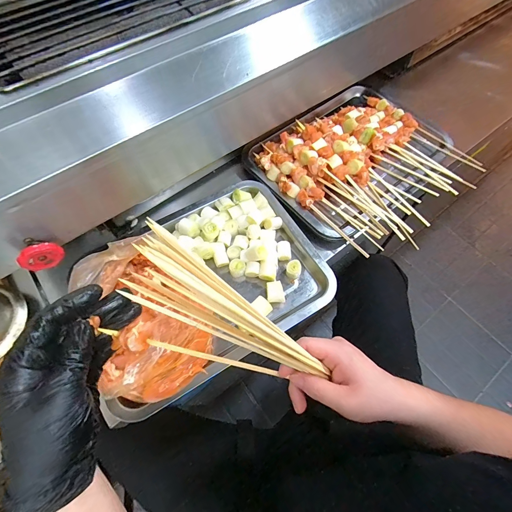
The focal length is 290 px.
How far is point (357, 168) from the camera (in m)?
0.50
